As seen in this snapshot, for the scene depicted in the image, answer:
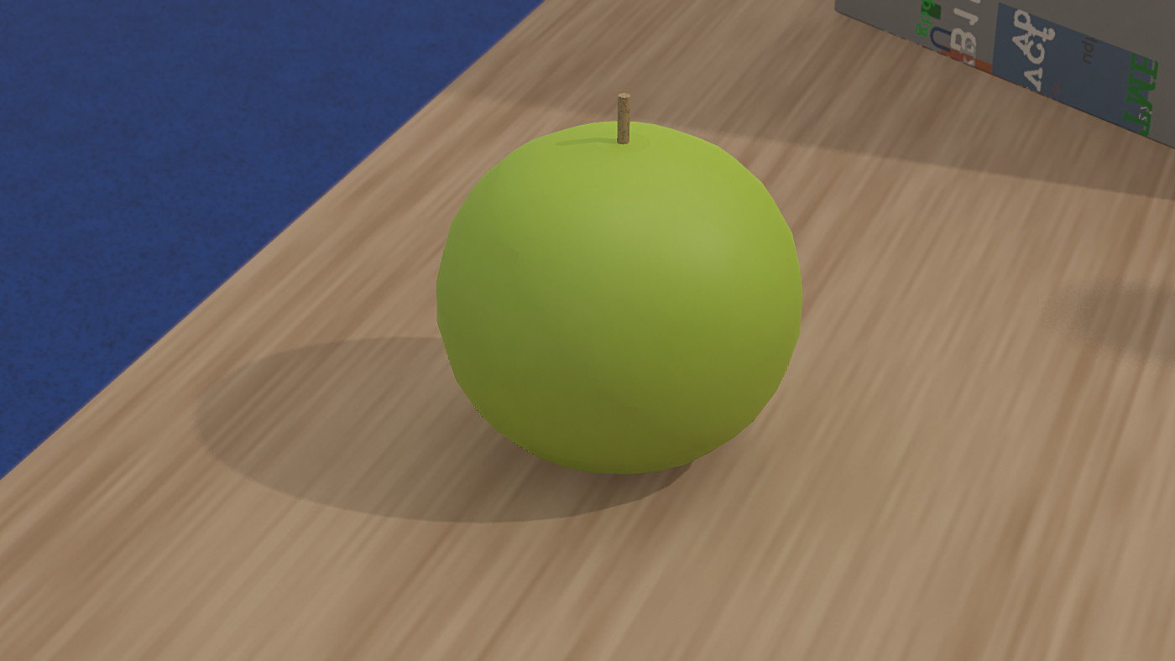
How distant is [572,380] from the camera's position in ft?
1.53

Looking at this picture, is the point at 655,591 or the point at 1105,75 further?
the point at 1105,75

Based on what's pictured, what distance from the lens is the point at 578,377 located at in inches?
18.37

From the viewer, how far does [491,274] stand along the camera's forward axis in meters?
0.47

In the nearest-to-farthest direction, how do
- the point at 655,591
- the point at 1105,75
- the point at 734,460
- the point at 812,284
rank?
the point at 655,591 < the point at 734,460 < the point at 812,284 < the point at 1105,75

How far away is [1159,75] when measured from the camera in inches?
25.99

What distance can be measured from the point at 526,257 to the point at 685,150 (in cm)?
4.2

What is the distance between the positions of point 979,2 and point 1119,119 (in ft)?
0.20

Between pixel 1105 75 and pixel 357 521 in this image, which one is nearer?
pixel 357 521

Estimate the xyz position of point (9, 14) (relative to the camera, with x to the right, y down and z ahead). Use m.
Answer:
(-0.822, -0.450, 3.375)

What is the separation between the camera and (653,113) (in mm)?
681

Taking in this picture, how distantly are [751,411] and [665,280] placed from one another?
0.129 feet

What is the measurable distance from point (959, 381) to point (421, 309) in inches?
5.08

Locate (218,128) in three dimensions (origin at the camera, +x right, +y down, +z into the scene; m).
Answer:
(-0.470, -0.257, 3.022)

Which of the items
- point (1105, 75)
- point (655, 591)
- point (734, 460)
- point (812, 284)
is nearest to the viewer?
point (655, 591)

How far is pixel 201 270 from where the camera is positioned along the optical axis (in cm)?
266.4

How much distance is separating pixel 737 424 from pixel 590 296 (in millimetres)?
47

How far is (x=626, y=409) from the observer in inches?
18.47

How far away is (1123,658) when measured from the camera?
0.45m

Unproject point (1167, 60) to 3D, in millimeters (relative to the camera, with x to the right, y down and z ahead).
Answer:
(161, -75, 656)

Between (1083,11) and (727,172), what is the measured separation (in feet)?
0.76

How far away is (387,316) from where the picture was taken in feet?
1.86
